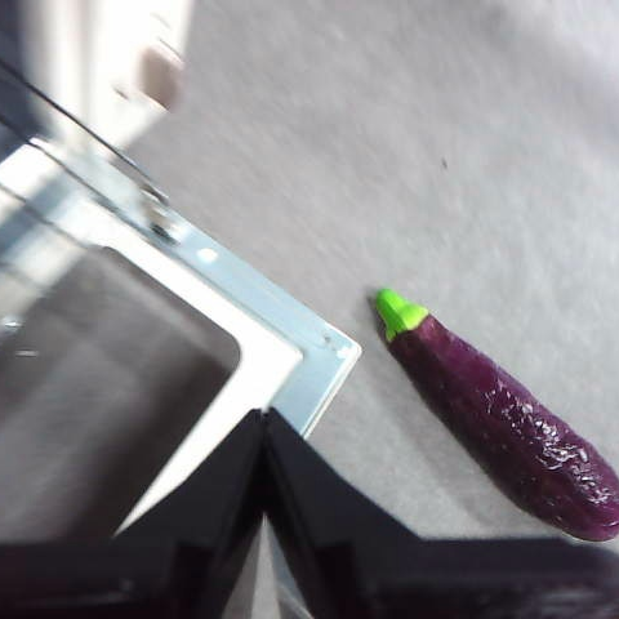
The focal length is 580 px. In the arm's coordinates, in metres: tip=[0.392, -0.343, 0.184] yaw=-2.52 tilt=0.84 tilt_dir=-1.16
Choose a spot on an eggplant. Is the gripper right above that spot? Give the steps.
Eggplant: at (543, 464)
Spot straight below the gripper: (183, 533)
Error right in the picture ≈ 0.175 m
Error up in the picture ≈ 0.032 m
Picture right, in the arm's axes = (cos(yaw), sin(yaw)) = (cos(-2.52), sin(-2.52)) = (-0.813, -0.582)
Picture up, in the arm's axes = (-sin(yaw), cos(yaw)) = (0.582, -0.813)
Move = error right * picture right + error up * picture up = 0.175 * (-0.813, -0.582) + 0.032 * (0.582, -0.813) = (-0.124, -0.128) m
New position = tip + move = (0.392, -0.343) + (-0.124, -0.128) = (0.268, -0.471) m
Distance to move = sqrt((-0.124)^2 + (-0.128)^2) = 0.178 m
Lined up (within 0.02 m)? 0.178 >= 0.02, so no
